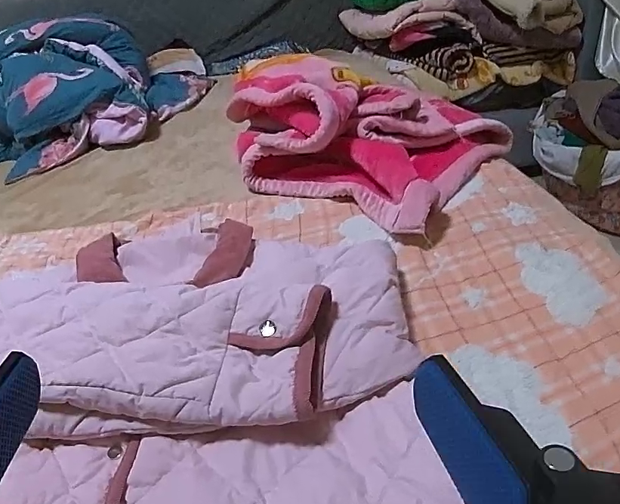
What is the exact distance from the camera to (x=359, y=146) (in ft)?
2.502

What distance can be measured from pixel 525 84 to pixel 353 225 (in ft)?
4.250

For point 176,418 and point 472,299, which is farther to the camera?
point 472,299

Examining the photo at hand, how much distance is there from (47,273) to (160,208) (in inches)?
10.48

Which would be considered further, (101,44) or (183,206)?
(101,44)

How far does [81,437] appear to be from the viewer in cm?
34.0

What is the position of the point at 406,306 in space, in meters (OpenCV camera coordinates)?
(0.108, 0.060, 0.506)

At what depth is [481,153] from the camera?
0.789 meters

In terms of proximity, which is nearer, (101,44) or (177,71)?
(101,44)

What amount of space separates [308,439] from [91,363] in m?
0.194

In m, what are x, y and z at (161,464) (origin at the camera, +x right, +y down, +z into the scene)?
(-0.111, 0.170, 0.326)

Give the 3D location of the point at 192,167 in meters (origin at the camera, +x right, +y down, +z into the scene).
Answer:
(-0.248, -0.180, 0.952)

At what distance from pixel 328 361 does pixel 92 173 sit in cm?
87.2

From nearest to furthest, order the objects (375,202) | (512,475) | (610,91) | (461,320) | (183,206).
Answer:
(512,475)
(461,320)
(375,202)
(183,206)
(610,91)

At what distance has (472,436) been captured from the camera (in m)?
0.090

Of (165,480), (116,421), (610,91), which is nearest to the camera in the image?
(165,480)

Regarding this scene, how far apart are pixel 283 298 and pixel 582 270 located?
14.67 inches

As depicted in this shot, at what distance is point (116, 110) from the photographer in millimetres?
1119

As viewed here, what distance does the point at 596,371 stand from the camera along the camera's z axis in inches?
14.82

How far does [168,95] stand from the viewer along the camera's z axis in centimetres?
136.3

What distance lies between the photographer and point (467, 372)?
413 millimetres

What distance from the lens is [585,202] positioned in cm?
135.2

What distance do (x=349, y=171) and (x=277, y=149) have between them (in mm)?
131
